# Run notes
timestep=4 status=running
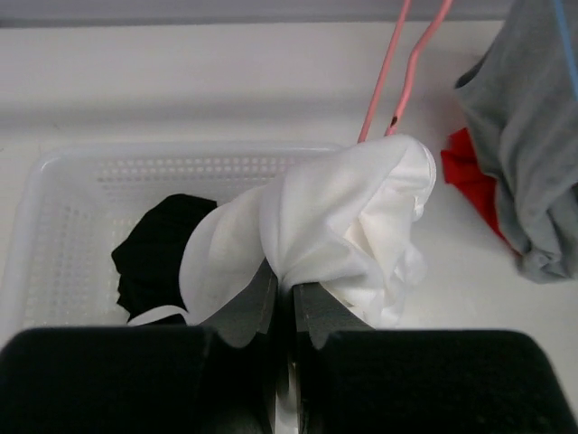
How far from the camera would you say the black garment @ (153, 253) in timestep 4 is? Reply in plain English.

Estimated at 0.352 m.

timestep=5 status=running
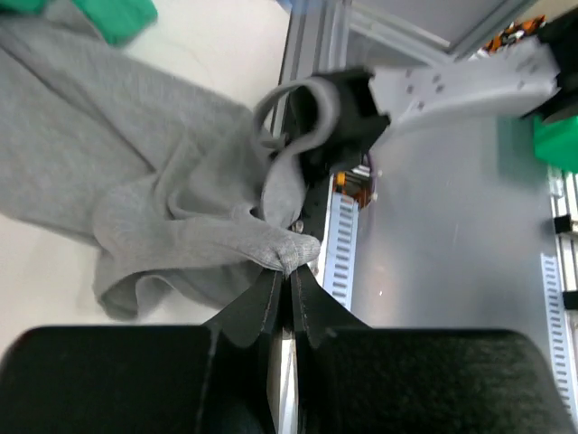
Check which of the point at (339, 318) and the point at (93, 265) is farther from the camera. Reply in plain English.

Looks like the point at (93, 265).

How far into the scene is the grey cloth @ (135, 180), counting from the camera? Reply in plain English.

About 0.365 m.

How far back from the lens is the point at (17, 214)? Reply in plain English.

Approximately 0.324 m.

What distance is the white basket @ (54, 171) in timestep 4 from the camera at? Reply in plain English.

Approximately 0.363 m.

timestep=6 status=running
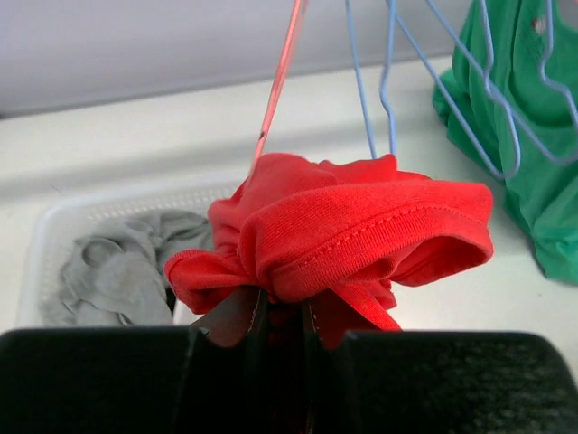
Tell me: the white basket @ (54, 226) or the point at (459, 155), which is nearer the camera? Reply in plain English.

the white basket @ (54, 226)

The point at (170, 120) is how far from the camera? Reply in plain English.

I'd estimate 0.660 m.

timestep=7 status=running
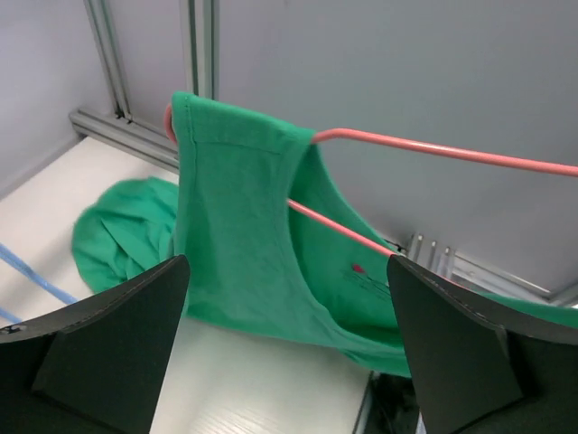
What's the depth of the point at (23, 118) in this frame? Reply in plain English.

About 0.632 m from the camera.

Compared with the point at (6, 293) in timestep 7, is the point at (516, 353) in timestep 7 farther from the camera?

nope

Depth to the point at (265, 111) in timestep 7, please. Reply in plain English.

0.660 m or so.

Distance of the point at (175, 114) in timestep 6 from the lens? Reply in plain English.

Close to 0.666 m.

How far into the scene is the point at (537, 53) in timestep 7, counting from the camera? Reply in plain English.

0.423 m.

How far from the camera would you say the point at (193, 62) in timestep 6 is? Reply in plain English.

I'd estimate 0.671 m.

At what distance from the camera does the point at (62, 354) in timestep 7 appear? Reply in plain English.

0.069 m, roughly.

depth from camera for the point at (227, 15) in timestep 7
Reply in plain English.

Depth: 0.552 m.

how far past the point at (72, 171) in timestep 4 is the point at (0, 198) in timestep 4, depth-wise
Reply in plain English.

I'd say 0.076 m.

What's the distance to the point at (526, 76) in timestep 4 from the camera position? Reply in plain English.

About 0.352 m.

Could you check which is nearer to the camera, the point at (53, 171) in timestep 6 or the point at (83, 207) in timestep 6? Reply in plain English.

The point at (83, 207) in timestep 6 is closest.

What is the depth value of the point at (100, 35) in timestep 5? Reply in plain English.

0.365 m from the camera.

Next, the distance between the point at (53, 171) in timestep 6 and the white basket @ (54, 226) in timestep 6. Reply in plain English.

The distance is about 0.206 m.

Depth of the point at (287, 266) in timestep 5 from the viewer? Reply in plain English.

The depth is 0.127 m.

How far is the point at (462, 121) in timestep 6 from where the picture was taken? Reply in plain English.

The depth is 0.625 m.

